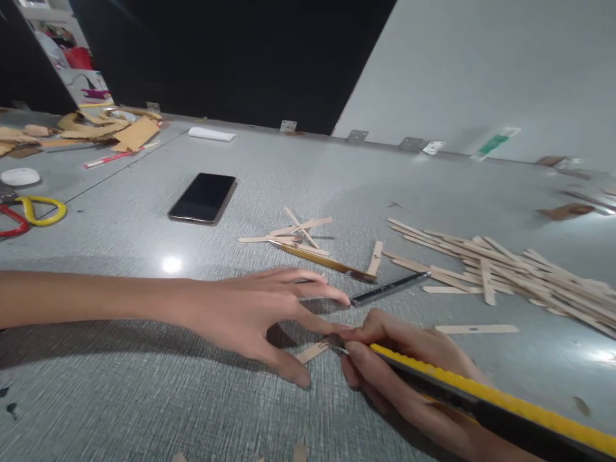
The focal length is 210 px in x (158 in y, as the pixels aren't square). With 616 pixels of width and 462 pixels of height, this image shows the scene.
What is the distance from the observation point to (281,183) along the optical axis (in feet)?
1.41

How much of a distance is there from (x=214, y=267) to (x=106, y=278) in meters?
0.12

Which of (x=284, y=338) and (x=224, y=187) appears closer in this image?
(x=284, y=338)

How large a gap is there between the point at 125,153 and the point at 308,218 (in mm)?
448

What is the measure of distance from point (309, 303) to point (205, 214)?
0.21 metres

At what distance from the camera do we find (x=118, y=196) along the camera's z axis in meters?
0.28

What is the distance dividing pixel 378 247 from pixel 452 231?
0.513ft

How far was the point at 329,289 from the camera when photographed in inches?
9.19

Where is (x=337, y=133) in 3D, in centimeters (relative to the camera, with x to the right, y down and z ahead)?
(8.5, -40.5, 71.1)

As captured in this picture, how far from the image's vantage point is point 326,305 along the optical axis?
253 millimetres

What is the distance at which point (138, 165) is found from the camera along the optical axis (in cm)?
35.6

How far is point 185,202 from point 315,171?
32.2cm

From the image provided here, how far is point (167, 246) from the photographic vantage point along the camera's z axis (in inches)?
9.36

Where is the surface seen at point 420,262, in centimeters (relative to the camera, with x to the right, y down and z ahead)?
(14.7, 5.8, 35.6)

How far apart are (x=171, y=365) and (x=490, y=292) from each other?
1.255ft

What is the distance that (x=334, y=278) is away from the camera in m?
0.29

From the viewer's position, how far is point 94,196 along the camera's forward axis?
0.854 ft

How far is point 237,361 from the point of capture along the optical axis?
7.06 inches

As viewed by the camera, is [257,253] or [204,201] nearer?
[257,253]

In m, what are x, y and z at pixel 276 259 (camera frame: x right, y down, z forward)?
(-0.042, 0.050, 0.282)

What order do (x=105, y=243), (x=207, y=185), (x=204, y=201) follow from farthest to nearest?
(x=207, y=185)
(x=204, y=201)
(x=105, y=243)

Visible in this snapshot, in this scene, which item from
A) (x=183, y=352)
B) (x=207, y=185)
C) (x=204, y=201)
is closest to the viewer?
(x=183, y=352)

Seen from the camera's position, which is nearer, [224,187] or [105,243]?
[105,243]
